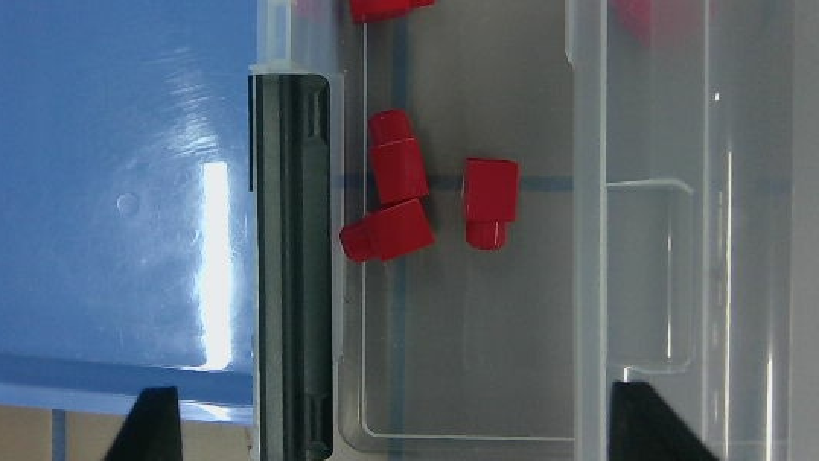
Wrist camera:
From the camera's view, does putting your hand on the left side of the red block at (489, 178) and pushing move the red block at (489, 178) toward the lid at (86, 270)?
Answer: no
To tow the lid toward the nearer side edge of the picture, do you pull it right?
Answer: no
